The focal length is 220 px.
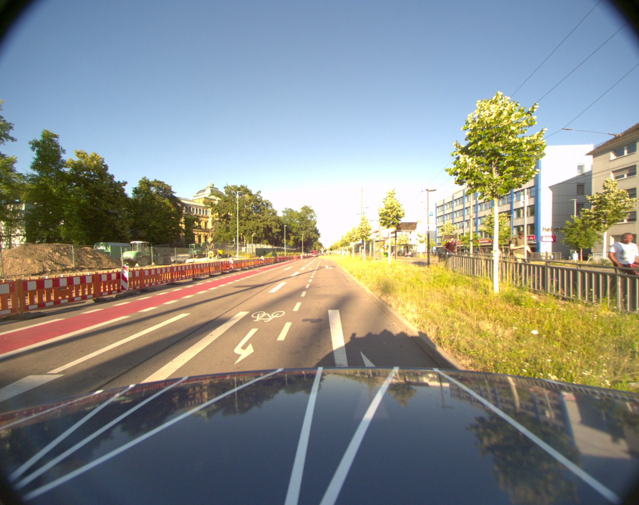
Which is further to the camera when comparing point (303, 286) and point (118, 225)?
point (118, 225)

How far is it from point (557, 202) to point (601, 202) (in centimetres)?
3246

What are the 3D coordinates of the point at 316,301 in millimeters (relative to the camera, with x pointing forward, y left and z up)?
(7595, 152, -1575)

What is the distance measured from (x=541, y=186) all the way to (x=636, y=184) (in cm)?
1246

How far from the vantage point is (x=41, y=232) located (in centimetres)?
2952

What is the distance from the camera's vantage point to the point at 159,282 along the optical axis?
11852mm

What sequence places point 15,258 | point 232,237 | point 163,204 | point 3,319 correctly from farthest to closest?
point 232,237 > point 163,204 > point 15,258 > point 3,319

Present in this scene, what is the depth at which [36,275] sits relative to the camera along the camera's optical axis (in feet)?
45.5

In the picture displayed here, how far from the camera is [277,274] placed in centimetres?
1727

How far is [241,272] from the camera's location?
20.9 meters

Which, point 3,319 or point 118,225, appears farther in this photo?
point 118,225

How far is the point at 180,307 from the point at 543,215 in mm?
53845

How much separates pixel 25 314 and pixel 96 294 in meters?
4.39

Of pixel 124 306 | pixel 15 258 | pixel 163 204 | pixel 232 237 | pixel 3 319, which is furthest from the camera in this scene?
pixel 232 237

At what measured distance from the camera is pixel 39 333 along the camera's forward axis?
536 centimetres

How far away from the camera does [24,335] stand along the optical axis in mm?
5190

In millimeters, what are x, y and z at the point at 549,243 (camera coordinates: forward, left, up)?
(38661, -39411, 2002)

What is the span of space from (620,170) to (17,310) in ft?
176

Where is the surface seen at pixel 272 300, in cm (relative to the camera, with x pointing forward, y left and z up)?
(801, 173, -163)

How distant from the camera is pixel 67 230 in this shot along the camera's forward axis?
30332 millimetres

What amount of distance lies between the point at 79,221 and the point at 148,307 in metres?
37.3

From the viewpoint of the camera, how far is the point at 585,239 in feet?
90.6

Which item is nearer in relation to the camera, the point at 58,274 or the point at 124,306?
the point at 124,306
